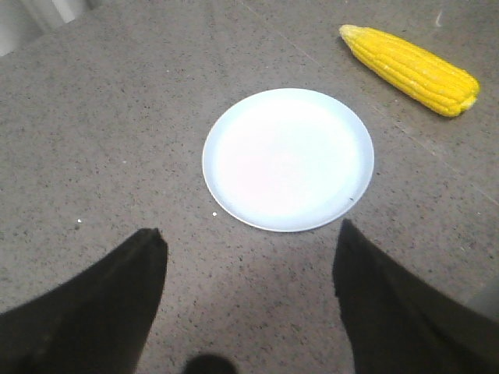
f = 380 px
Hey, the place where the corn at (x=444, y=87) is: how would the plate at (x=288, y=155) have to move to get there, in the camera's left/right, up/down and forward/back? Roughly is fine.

16 centimetres to the right, 7 centimetres up, 2 centimetres back.

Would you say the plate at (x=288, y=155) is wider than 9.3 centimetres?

Yes.

